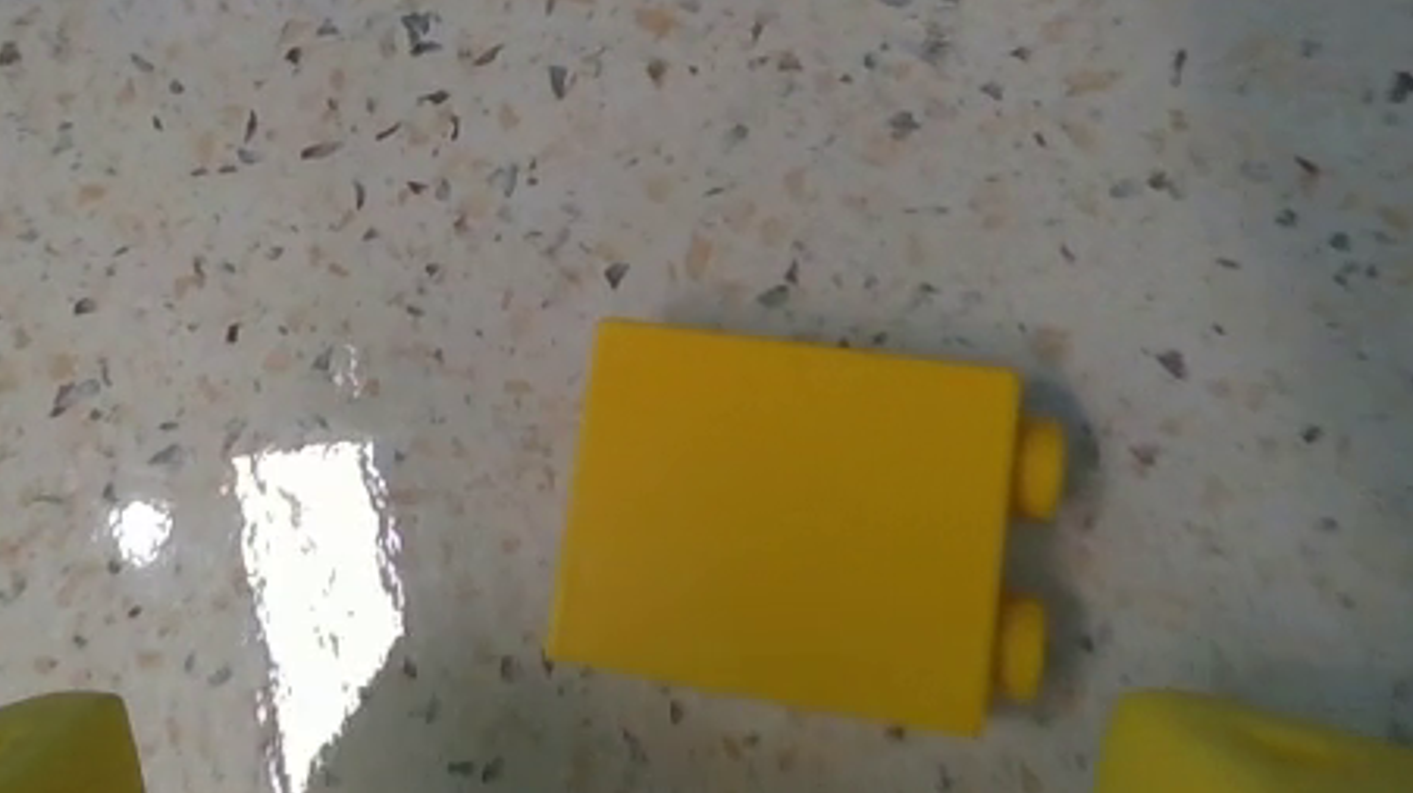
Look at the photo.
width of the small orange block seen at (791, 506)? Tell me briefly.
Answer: Measured across, the small orange block seen at (791, 506) comes to 3.7 cm.
